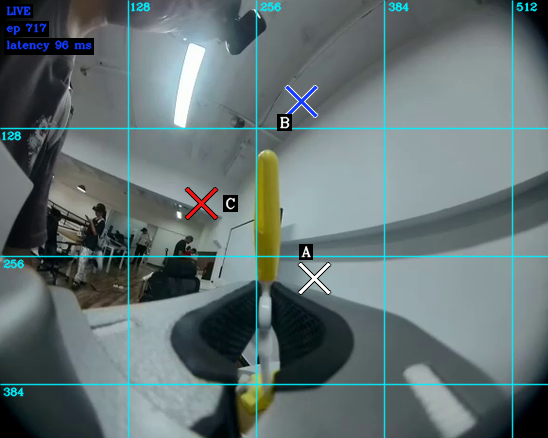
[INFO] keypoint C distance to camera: 2.88m
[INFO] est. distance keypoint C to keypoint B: 2.68m
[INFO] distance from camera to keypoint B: 1.53m
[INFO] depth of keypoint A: 1.16m
